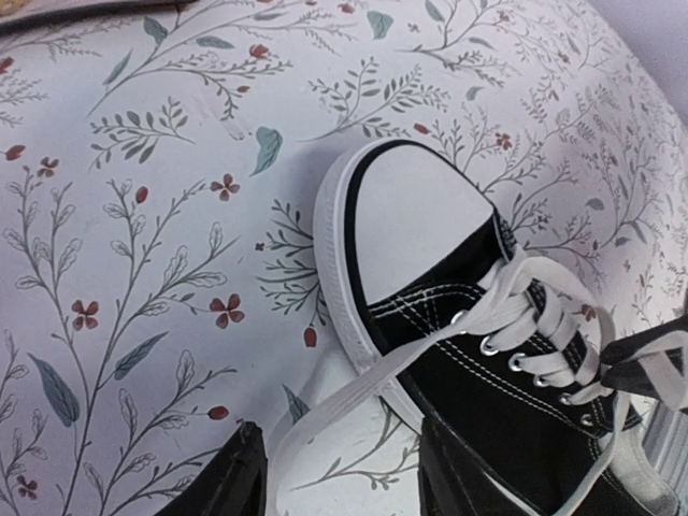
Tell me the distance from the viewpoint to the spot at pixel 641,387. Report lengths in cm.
Maybe 9.7 cm.
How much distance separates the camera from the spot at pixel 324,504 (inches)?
Somewhere near 5.2 in.
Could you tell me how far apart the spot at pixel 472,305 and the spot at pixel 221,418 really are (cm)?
Around 10.7 cm.
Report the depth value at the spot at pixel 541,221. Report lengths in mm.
Roughly 205 mm from the viewpoint.
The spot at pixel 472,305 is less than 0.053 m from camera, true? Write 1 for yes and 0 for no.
0
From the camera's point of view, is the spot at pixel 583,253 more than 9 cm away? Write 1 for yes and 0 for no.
1
